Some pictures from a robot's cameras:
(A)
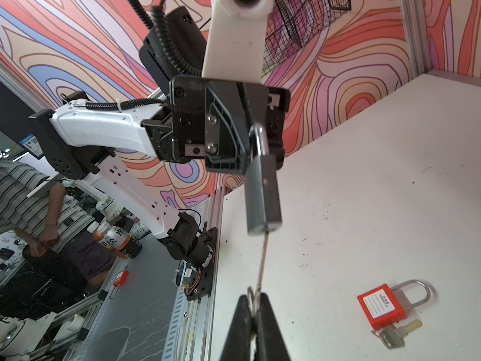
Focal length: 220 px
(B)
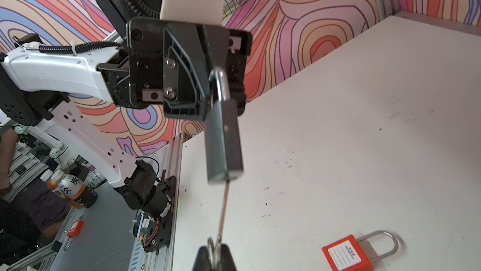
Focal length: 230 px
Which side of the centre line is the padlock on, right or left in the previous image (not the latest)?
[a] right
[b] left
a

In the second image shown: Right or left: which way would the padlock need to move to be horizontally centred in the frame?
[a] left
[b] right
a

